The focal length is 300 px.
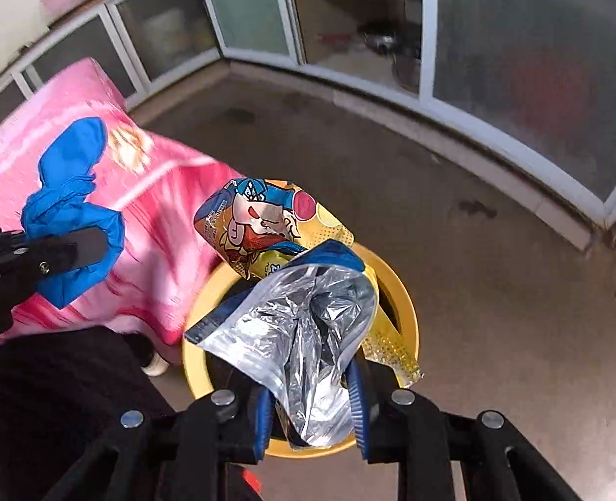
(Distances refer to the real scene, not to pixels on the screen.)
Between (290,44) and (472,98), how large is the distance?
69.3cm

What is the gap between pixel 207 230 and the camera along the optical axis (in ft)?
0.620

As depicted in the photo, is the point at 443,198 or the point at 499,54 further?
the point at 443,198

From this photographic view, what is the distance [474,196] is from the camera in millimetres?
736

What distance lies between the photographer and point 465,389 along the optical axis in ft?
1.619

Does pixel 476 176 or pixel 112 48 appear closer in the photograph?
pixel 476 176

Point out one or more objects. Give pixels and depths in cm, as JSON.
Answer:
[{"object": "yellow bin", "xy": [400, 297], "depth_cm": 34.1}]

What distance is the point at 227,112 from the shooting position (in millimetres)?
1175

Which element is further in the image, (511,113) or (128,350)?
(511,113)

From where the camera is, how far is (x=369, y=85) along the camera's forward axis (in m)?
0.862

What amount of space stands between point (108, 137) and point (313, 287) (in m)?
0.221

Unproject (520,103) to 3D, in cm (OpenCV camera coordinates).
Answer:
(48.8, -34.9, 51.4)

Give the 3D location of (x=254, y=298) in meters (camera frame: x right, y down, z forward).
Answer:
(-0.020, 0.018, 0.113)

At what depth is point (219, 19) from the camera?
1.111 metres

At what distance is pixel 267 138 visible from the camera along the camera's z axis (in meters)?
1.006

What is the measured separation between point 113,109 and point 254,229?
23.1 centimetres

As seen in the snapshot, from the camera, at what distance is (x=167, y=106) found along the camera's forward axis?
52.57 inches

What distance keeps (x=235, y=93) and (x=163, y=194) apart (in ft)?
4.058
